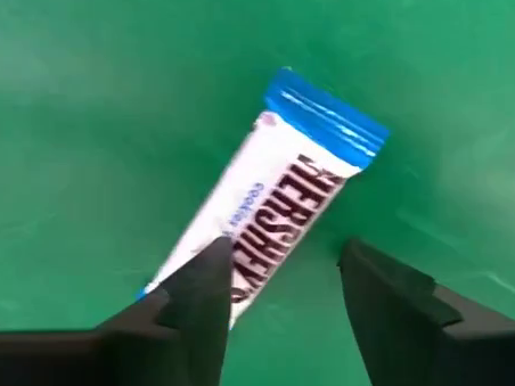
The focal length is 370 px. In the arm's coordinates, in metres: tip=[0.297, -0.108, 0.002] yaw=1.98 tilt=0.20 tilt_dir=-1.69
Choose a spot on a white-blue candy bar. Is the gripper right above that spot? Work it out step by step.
White-blue candy bar: at (267, 205)
Where the gripper would land: (291, 251)
Error right in the picture ≈ -0.006 m
Error up in the picture ≈ 0.017 m
Picture right, in the arm's axes = (cos(yaw), sin(yaw)) = (cos(1.98), sin(1.98)) = (-0.398, 0.917)
Picture up, in the arm's axes = (-sin(yaw), cos(yaw)) = (-0.917, -0.398)
Move = error right * picture right + error up * picture up = -0.006 * (-0.398, 0.917) + 0.017 * (-0.917, -0.398) = (-0.013, -0.012) m
New position = tip + move = (0.297, -0.108) + (-0.013, -0.012) = (0.284, -0.120) m
Length of the move = sqrt((-0.013)^2 + (-0.012)^2) = 0.018 m
Lined up (within 0.02 m)? 0.018 < 0.02, so yes
